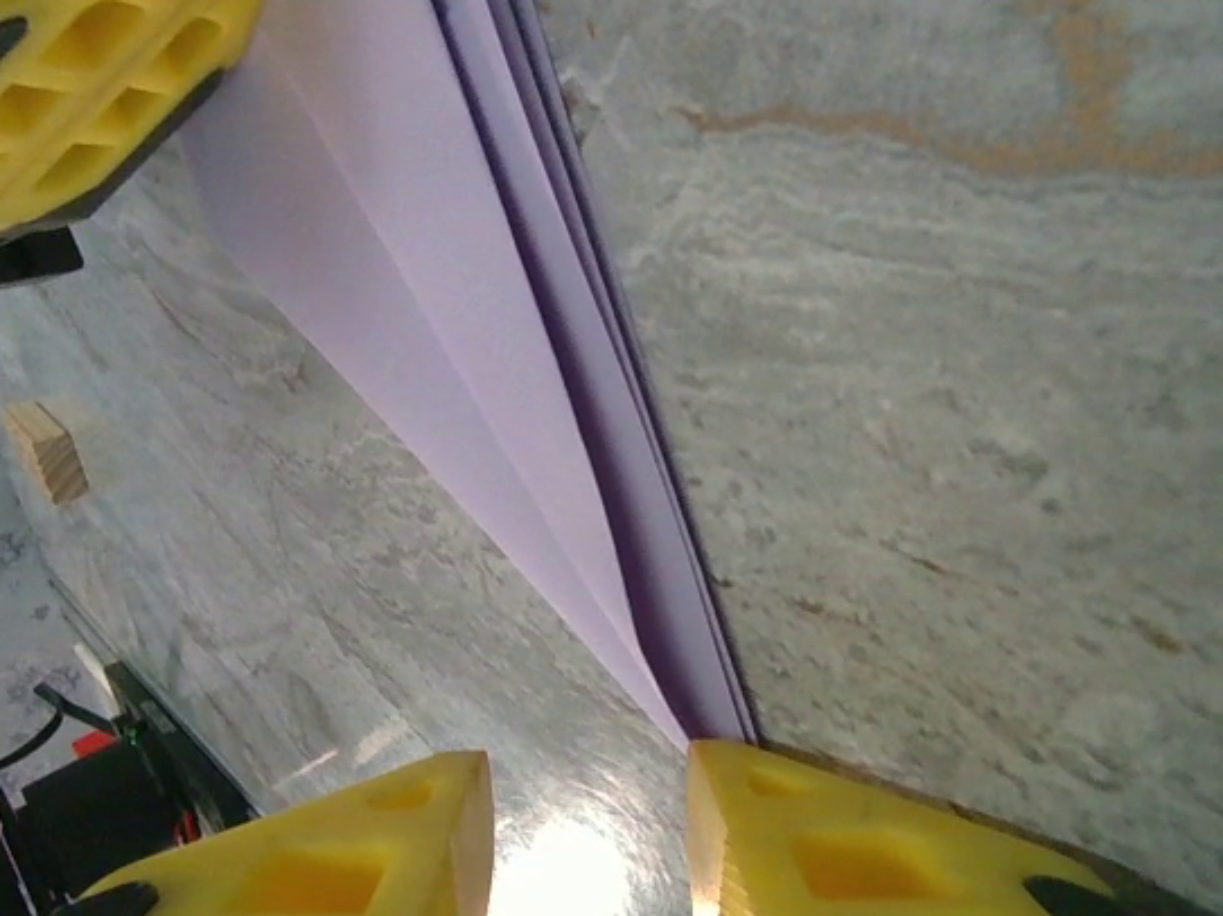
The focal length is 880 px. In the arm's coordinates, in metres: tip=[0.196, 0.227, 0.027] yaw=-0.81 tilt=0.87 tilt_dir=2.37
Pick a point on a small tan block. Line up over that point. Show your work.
Small tan block: at (44, 443)
Going straight down, the gripper lands at: (678, 727)
Gap right in the picture ≈ -0.335 m
Gap up in the picture ≈ -0.079 m, after correcting for the viewing angle (in raw pixels, the point is above the landing spot)
Picture right, in the arm's axes = (cos(yaw), sin(yaw)) = (cos(-0.81), sin(-0.81)) = (0.689, -0.724)
Picture up, in the arm's axes = (-sin(yaw), cos(yaw)) = (0.724, 0.689)
Move = gap right · picture right + gap up · picture up = -0.335 · (0.689, -0.724) + (-0.079) · (0.724, 0.689) = (-0.288, 0.188) m
Target = tip + move = (0.196, 0.227) + (-0.288, 0.188) = (-0.092, 0.415) m
Distance to move = √((-0.288)² + 0.188²) = 0.344 m
Lined up before the move (within 0.02 m)? 0.344 ≥ 0.02, so no
